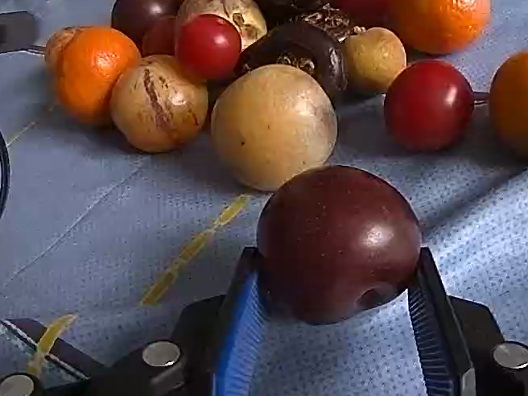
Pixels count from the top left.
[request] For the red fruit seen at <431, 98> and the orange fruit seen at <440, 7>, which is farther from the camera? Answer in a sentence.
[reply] As for the red fruit seen at <431, 98> and the orange fruit seen at <440, 7>, the farther away is the orange fruit.
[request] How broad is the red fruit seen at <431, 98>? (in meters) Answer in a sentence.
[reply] Width-wise, the red fruit seen at <431, 98> comes in at 0.031 m.
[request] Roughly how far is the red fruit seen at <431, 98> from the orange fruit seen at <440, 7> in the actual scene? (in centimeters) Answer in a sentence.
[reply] The red fruit seen at <431, 98> and the orange fruit seen at <440, 7> sit about 5.2 cm from each other.
